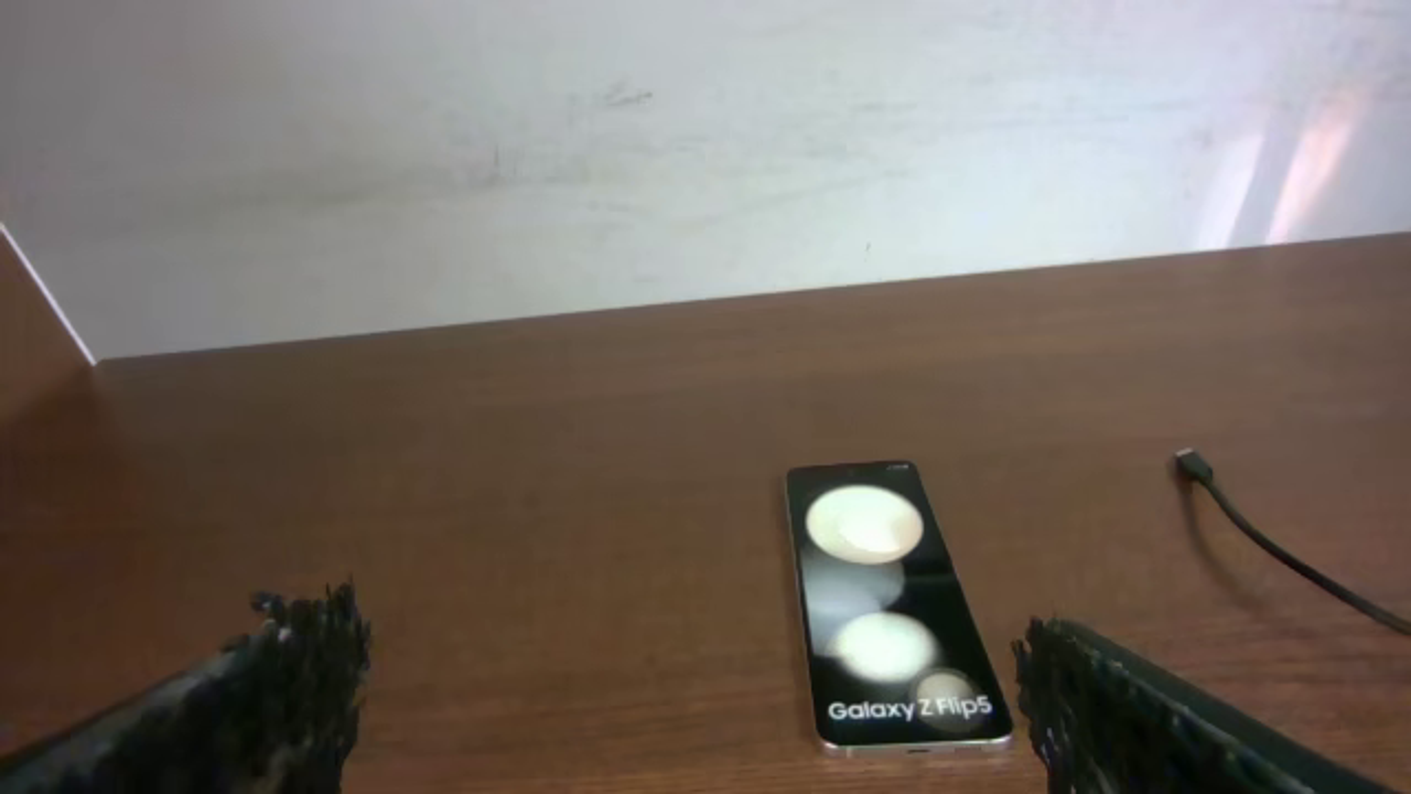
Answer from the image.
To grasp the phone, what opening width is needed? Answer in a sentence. The real-world width of the phone is close to 70 millimetres.
